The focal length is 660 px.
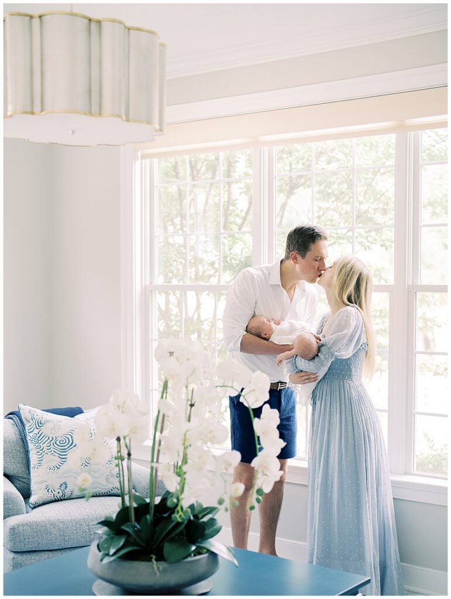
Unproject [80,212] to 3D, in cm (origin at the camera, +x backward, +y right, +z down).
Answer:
(-480, -105, -63)

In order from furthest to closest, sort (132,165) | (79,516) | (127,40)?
(132,165), (79,516), (127,40)

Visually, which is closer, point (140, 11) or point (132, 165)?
point (140, 11)

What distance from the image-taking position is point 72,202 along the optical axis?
484 cm

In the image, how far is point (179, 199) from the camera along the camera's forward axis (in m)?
4.55

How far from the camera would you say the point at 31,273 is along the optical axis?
15.9 ft

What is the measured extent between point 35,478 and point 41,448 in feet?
0.47

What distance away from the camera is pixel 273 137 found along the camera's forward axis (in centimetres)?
403

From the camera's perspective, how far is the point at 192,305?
4.49m

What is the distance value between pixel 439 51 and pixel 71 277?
9.47 ft

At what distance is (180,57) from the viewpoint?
4156 mm

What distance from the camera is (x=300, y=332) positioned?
135 inches

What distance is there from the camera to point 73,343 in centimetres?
486

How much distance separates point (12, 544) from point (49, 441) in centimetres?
55

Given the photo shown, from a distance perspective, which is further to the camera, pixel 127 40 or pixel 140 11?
pixel 140 11

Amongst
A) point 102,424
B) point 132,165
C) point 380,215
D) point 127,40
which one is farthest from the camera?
point 132,165

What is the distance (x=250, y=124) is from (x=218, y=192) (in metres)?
0.53

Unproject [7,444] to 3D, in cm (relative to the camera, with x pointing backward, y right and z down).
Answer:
(-341, -112, 74)

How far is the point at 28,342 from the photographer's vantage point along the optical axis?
4824 millimetres

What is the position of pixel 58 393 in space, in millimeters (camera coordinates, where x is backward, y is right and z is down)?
(-4961, -1253, 703)

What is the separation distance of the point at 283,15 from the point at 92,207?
1946mm

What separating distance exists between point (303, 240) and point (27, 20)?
186 centimetres

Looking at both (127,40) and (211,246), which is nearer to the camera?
(127,40)
